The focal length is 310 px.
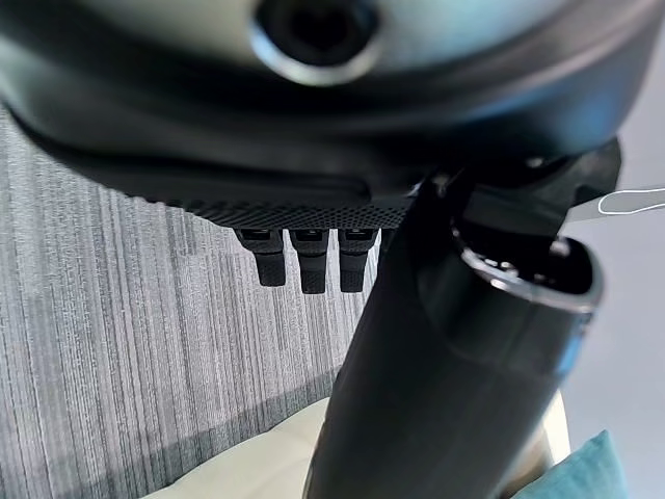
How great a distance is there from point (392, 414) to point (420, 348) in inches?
0.72

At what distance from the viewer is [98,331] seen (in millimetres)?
499

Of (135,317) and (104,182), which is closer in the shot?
(104,182)

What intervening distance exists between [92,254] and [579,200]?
640mm

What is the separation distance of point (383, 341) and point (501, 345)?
0.023 metres

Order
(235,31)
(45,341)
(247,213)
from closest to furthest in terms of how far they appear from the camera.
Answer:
(235,31) < (247,213) < (45,341)

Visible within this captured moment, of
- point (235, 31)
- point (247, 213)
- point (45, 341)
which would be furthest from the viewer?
point (45, 341)

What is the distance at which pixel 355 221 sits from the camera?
95 millimetres

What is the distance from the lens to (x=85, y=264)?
1.654ft

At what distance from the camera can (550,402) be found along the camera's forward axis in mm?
64

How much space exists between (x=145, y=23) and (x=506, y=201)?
0.198ft

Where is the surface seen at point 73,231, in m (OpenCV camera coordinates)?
(-0.438, -0.048, 0.502)

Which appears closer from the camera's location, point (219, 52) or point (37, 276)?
point (219, 52)

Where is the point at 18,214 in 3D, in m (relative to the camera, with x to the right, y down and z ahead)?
(-0.500, -0.071, 0.472)

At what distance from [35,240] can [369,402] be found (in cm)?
63.1

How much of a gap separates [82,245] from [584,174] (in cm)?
64.8

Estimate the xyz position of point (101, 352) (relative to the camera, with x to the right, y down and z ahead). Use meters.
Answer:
(-0.389, 0.144, 0.497)

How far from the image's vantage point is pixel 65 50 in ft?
0.134

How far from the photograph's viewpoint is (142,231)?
55.2 centimetres

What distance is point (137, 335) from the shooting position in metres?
0.524

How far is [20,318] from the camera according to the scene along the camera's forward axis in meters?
0.456

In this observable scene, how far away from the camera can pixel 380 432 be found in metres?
0.072

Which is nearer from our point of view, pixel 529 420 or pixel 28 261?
pixel 529 420
